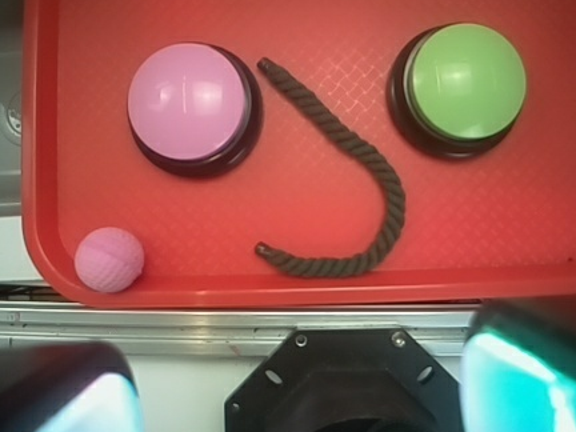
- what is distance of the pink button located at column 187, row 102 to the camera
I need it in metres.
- Relative to the camera, the pink button located at column 187, row 102 sits at a depth of 0.265m.
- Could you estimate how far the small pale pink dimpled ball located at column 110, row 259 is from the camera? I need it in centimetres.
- The small pale pink dimpled ball located at column 110, row 259 appears at a camera distance of 27.3cm.
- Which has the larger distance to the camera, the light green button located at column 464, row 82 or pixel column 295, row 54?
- Of the two, the light green button located at column 464, row 82 and pixel column 295, row 54, the farther is pixel column 295, row 54.
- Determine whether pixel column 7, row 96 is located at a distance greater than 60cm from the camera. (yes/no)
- No.
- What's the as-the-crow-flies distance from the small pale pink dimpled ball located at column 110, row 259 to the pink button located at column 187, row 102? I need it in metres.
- The vector from the small pale pink dimpled ball located at column 110, row 259 to the pink button located at column 187, row 102 has a length of 0.107m.
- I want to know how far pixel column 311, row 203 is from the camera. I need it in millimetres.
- In this image, the depth of pixel column 311, row 203 is roughly 294mm.
